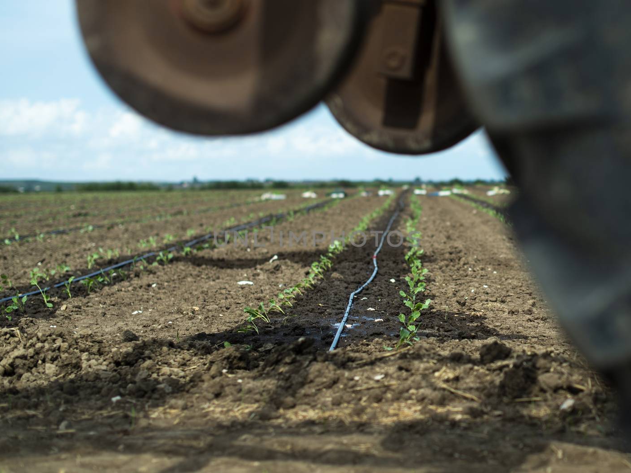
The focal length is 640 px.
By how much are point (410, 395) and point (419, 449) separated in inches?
27.3

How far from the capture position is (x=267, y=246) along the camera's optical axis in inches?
422

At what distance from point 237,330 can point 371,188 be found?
45471 millimetres

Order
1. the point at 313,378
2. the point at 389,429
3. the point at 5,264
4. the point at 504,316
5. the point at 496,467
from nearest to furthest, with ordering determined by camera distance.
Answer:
1. the point at 496,467
2. the point at 389,429
3. the point at 313,378
4. the point at 504,316
5. the point at 5,264

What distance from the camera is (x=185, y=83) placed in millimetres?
1823

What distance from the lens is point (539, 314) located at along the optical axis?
5.74m

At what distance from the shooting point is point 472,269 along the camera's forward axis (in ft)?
26.7

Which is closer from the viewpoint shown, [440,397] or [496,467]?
[496,467]

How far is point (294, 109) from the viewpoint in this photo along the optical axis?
1.73 meters

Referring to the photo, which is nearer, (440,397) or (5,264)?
(440,397)

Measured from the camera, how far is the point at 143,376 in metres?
3.80

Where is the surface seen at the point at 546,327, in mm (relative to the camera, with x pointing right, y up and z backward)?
(1886, -743, -5226)

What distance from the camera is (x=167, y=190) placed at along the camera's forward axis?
183ft

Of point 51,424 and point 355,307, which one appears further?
point 355,307

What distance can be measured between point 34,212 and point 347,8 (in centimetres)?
2413

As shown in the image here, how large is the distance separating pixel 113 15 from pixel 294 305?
4282mm

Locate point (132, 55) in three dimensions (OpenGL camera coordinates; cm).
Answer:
(-52, 52, -183)

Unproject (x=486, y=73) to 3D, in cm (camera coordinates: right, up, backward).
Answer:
(29, 28, -108)

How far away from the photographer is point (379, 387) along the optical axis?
342 cm

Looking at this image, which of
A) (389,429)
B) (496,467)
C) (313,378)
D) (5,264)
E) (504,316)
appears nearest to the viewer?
(496,467)

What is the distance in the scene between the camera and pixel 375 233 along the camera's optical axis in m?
12.6

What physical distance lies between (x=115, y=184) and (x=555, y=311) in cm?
5967

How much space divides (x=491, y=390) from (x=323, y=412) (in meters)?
0.87
